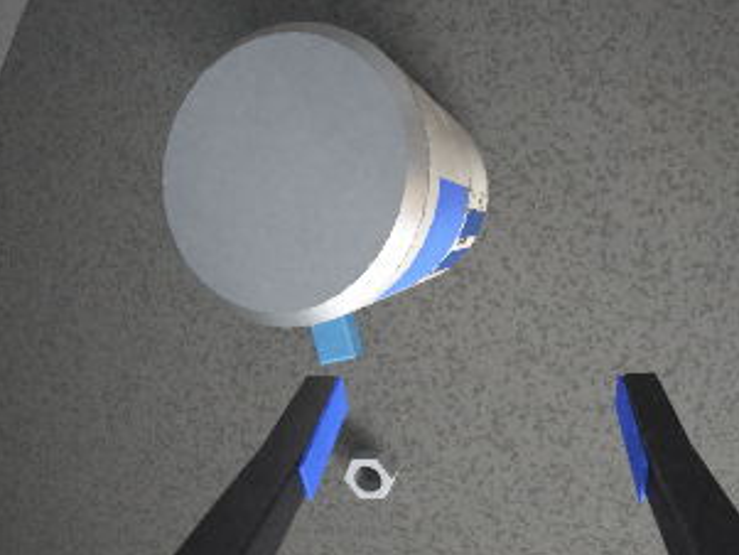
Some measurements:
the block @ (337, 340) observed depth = 23.8 centimetres
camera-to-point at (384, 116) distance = 12.3 centimetres
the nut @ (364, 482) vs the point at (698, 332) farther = the nut @ (364, 482)
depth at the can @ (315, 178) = 12.9 centimetres
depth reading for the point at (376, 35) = 23.4 centimetres
